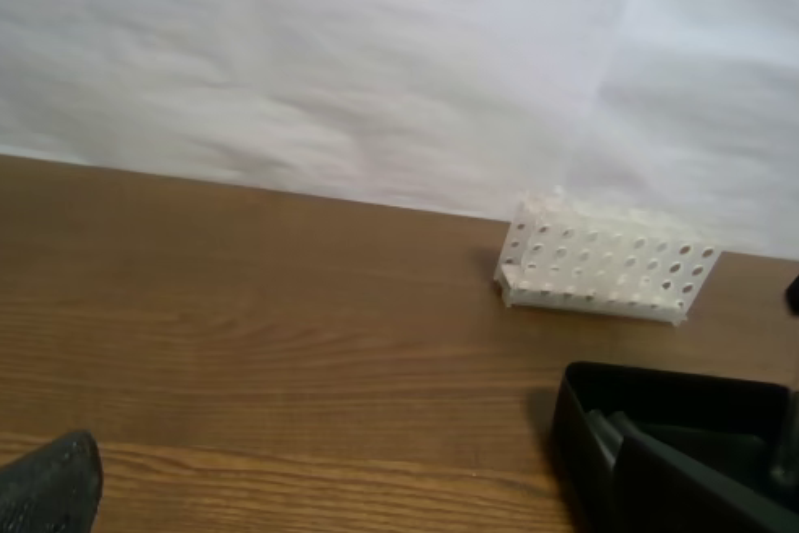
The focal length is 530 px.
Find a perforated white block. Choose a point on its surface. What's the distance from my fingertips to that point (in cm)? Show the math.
Where the fingertips would meet: at (355, 465), depth ≈ 9.7 cm
Perforated white block: at (603, 260), depth ≈ 47.2 cm
Ahead = object depth - fingertip depth = 47.2 - 9.7 = 37.5 cm
Right of the fingertips ≈ 22.4 cm
Down from the fingertips ≈ -4.6 cm
Straight-line distance = √(ahead² + right² + down²) = √(37.5² + 22.4² + (-4.6)²) = 43.9 cm
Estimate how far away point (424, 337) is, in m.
0.42
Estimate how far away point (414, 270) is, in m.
0.51
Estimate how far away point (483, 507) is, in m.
0.29
